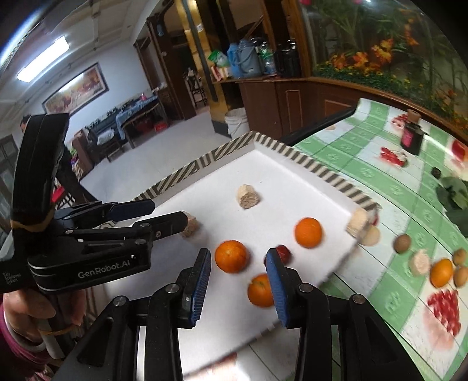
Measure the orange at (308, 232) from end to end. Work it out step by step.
Actual span ≈ 3.0 cm
Opposite edges: (308, 217), (308, 248)
Span in the image = 248 − 217 = 31 px
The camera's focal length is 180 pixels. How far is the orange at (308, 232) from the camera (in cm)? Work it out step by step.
Distance = focal length × actual span / span in the image = 180 × 3.0 / 31 = 17.4 cm
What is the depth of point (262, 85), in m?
1.13
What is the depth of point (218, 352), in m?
0.12
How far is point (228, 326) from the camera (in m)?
0.14
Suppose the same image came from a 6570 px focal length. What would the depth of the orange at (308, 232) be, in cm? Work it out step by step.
Distance = focal length × actual span / span in the image = 6570 × 3.0 / 31 = 635.8 cm
